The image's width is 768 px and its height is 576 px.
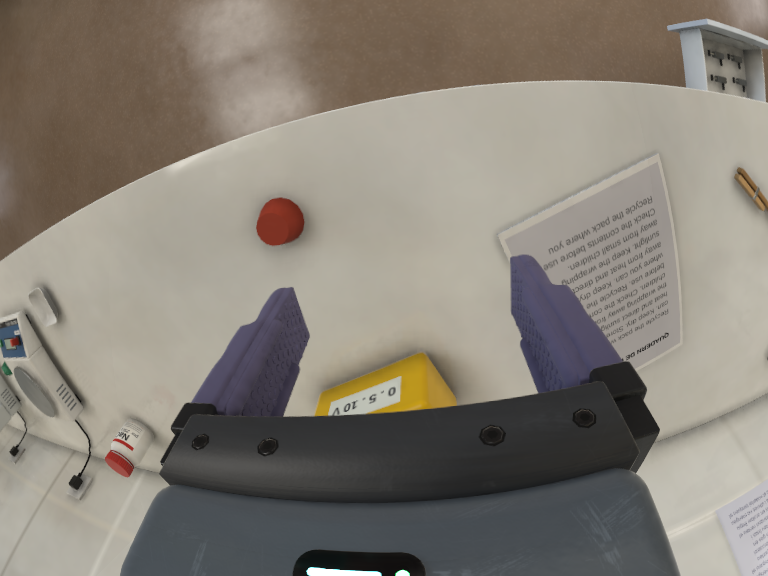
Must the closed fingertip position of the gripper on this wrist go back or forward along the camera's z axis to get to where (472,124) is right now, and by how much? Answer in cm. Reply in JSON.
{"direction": "forward", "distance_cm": 13.5}

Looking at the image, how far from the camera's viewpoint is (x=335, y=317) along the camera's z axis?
39.8cm

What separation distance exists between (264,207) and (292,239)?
1.71 inches

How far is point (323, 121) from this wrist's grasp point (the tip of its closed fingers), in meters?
0.22

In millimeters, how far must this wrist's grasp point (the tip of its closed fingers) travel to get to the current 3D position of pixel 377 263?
211

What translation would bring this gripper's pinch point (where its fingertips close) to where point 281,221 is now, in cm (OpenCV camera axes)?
(-10.5, -6.8, 16.3)

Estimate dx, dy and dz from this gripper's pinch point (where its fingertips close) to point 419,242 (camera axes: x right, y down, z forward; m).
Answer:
(0.027, -0.051, 0.194)

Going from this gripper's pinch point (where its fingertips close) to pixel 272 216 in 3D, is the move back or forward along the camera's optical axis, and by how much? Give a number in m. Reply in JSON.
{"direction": "forward", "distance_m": 0.161}

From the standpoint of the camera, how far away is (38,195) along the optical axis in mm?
1343

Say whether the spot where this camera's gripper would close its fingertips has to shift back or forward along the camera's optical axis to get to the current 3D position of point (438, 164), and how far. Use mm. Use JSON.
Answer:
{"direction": "forward", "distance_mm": 156}

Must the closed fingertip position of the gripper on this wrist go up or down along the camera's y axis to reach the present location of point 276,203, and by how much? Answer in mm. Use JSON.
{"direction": "up", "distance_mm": 88}

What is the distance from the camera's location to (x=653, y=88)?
0.796ft

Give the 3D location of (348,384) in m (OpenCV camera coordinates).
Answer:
(-0.045, 0.122, 0.431)

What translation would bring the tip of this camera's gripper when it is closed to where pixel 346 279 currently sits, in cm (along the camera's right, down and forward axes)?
(-4.9, -1.4, 22.0)

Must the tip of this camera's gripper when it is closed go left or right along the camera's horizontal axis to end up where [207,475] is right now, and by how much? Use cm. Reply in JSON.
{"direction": "left", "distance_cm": 4.4}

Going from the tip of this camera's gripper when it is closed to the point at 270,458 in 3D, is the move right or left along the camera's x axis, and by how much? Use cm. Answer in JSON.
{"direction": "left", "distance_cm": 3.0}

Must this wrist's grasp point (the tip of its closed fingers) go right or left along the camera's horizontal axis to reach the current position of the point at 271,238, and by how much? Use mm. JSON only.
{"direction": "left", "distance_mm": 118}

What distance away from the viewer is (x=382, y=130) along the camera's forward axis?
29.7 cm

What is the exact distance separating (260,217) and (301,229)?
0.151 feet

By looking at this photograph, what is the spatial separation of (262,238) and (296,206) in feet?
0.15
